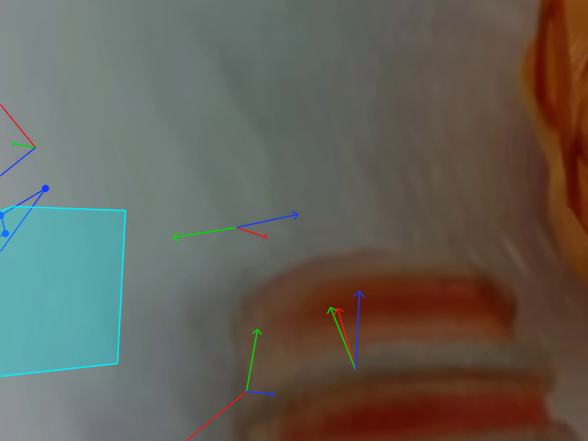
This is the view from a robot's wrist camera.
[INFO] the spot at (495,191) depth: 25.5 centimeters
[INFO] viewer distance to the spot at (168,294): 22.0 centimeters
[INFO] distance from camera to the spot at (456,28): 26.8 centimeters
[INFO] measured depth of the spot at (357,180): 24.4 centimeters
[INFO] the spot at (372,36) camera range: 25.9 centimeters
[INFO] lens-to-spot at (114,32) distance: 23.7 centimeters
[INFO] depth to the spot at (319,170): 24.2 centimeters
